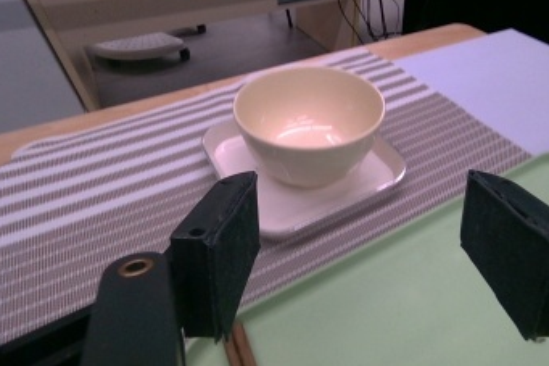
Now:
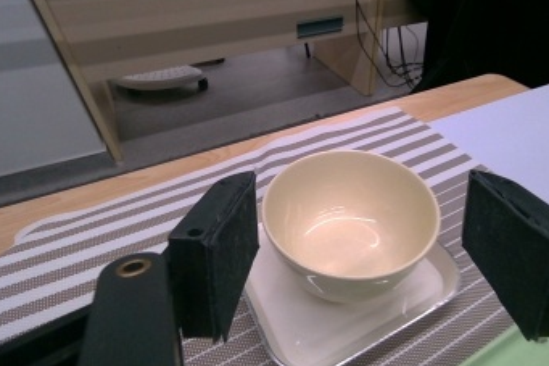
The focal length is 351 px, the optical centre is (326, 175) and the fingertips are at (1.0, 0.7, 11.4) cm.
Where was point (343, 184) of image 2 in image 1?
[309, 97]
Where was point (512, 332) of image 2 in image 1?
[451, 204]
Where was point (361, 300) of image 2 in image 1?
[322, 185]
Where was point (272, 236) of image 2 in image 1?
[244, 127]
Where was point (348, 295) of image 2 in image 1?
[310, 177]
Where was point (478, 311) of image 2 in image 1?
[422, 197]
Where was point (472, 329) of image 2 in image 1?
[416, 208]
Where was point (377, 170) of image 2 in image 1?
[337, 83]
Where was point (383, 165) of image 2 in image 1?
[342, 77]
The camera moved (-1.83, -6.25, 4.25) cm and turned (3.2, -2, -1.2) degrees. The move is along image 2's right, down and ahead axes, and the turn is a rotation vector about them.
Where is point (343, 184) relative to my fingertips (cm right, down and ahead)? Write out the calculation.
Same point in image 1: (309, 97)
Lens distortion: small
Without the rotation = (309, 97) rotated by (-3.2, 2, 1.2) degrees = (323, 117)
Shift in y = 117 - 184 = -67 px
Pixels from centre = 117 - 175 = -58 px
Depth = (focal length * move down - pixels from centre * move ahead) / shift = (351 * (-6.25) - (-58) * 4.25) / (-67) = (-2193.75 - (-246.5)) / (-67) = -1947.25 / (-67) = 29.1 cm
Right of the camera = (x - centre x) * depth / focal length = (343 - 326) * 29.1 / 351 = 1.4 cm
Down from the camera = (y - centre y) * depth / focal length = (184 - 175) * 29.1 / 351 = 0.7 cm
From the fingertips = (right, down, depth) - fingertips = (1.4, 0.7, 29.1) - (1.0, 0.7, 11.4) = (0.4, 0.0, 17.7) cm
If I closed now, would that point be between the fingertips? no
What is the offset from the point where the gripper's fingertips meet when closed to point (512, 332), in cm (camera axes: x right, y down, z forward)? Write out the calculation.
Same point in image 1: (451, 204)
Lens distortion: small
Without the rotation = (451, 204) rotated by (-3.2, 2, 1.2) degrees = (465, 227)
Shift in y = 227 - 332 = -105 px
Pixels from centre = 227 - 175 = 52 px
Depth = (focal length * move down - pixels from centre * move ahead) / shift = (351 * (-6.25) - 52 * 4.25) / (-105) = (-2193.75 - 221) / (-105) = -2414.75 / (-105) = 23.0 cm
Right of the camera: about 12.4 cm
Down from the camera: about 10.4 cm
From the fingertips = (right, down, depth) - fingertips = (12.4, 10.4, 23.0) - (1.0, 0.7, 11.4) = (11.4, 9.7, 11.6) cm
If I closed now, would that point be between the fingertips? no
